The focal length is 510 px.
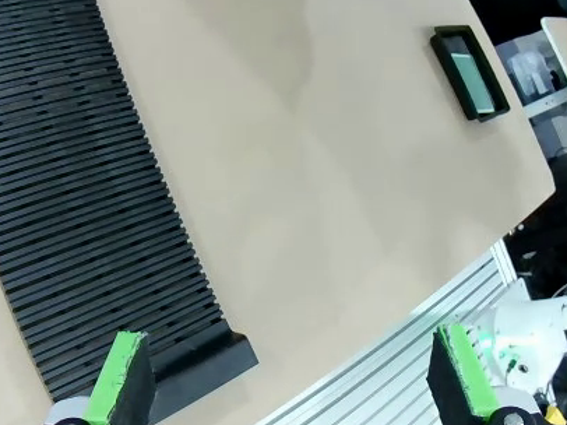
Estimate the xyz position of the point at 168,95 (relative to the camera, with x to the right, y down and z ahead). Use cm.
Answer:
(-12.5, -12.6, 53.0)

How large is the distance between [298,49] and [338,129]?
4.82 inches

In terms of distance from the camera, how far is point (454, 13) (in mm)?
952

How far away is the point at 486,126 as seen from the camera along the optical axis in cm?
89.2

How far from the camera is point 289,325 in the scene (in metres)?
0.54

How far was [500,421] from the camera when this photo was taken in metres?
0.10

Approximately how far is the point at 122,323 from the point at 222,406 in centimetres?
13.4

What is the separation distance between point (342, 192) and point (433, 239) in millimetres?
175

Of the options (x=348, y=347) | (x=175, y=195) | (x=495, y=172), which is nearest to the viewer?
(x=175, y=195)

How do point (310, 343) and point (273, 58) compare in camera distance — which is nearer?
point (310, 343)

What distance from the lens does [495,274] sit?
102.9 cm

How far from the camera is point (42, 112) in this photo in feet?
1.39

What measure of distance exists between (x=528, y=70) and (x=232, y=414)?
6.837ft

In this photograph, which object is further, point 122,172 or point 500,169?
point 500,169

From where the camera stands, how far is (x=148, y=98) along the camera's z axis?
0.52 m

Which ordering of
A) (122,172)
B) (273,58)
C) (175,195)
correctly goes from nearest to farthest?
1. (122,172)
2. (175,195)
3. (273,58)

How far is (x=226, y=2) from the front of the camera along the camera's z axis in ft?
2.01

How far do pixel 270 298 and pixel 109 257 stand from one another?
0.598 ft

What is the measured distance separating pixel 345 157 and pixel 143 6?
0.32 meters

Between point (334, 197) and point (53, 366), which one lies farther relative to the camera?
point (334, 197)

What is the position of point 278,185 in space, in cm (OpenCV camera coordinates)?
(-0.6, -3.1, 58.1)

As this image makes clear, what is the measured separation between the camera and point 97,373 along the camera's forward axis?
391 millimetres

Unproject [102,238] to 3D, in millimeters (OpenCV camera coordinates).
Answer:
(-160, 23, 428)
